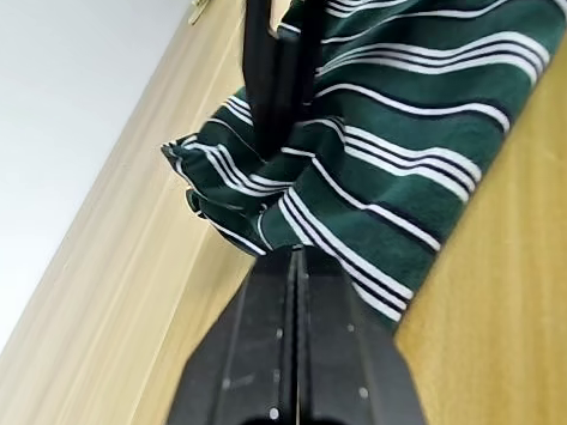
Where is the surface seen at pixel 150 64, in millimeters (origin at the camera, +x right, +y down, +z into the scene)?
(-285, -318, 787)

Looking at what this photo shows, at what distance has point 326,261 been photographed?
0.266 feet

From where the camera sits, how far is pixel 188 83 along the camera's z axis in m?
0.509

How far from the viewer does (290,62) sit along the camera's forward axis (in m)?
0.165

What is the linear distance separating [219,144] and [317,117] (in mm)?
52

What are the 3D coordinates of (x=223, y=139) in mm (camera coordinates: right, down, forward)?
(-31, -38, 190)

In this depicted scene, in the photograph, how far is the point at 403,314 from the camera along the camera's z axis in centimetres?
12.0

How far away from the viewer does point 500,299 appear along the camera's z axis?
0.106 metres

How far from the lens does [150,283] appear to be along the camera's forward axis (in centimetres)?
28.5

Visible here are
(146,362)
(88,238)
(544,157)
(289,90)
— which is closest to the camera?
(544,157)

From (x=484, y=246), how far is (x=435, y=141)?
45 mm

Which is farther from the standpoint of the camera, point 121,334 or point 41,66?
point 41,66

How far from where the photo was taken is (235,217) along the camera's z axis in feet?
0.603

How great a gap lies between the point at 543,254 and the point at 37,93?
780 millimetres

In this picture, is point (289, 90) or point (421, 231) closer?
point (421, 231)

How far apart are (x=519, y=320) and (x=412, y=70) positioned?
0.374 ft

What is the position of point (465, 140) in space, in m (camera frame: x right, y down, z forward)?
(0.066, -0.026, 0.132)

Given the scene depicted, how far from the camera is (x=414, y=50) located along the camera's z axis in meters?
0.168

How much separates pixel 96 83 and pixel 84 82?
0.068 feet

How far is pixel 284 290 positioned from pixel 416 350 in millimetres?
66

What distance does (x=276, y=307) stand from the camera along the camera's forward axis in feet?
0.223

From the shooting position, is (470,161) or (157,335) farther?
(157,335)

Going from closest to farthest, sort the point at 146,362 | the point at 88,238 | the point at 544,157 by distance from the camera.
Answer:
the point at 544,157 → the point at 146,362 → the point at 88,238
